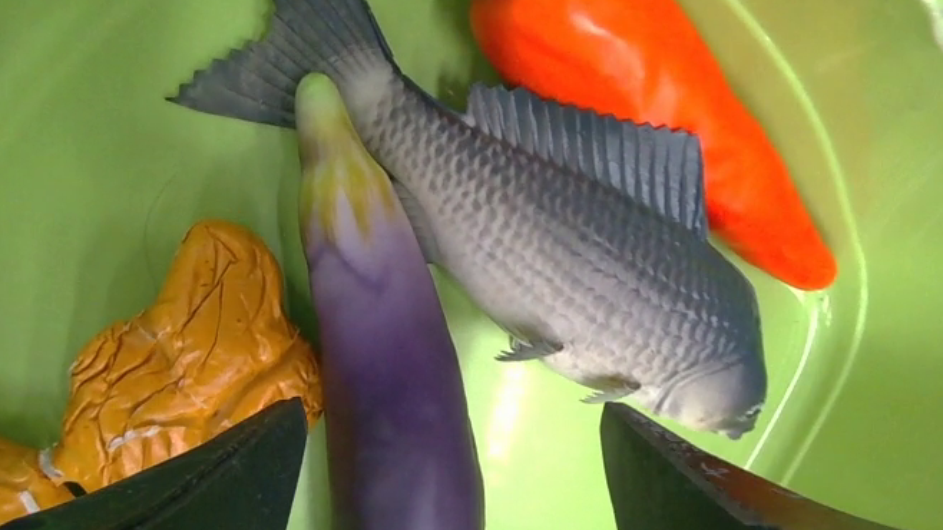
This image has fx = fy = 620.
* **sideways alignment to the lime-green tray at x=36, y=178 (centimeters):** left 10.0
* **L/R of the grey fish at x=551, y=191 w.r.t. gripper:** right
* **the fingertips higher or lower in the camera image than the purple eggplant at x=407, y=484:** higher
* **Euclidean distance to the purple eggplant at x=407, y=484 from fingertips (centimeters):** 2.9
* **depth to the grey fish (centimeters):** 16.5
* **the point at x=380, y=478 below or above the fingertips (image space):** below
